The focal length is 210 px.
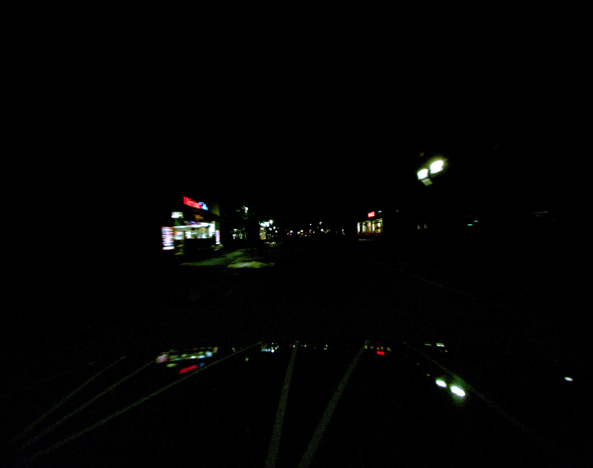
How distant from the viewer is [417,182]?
22762 millimetres

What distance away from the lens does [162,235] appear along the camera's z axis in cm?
1109

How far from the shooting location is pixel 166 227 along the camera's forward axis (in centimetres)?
1145

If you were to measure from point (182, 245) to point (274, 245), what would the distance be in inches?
498

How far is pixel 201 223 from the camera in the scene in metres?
15.7

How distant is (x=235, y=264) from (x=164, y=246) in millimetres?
3798

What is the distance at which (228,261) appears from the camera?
13184 millimetres

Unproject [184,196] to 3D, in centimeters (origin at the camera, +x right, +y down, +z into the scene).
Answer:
(-724, -255, 1337)

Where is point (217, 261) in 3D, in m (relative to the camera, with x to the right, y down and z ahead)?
(-5.38, 1.65, 13.92)

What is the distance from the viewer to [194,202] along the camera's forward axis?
47.9 feet

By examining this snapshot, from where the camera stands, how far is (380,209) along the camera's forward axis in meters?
15.0

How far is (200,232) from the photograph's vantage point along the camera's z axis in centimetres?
1851

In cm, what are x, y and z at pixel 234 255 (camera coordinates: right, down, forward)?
(-527, 160, 1750)

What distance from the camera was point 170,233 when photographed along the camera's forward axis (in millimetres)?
11696
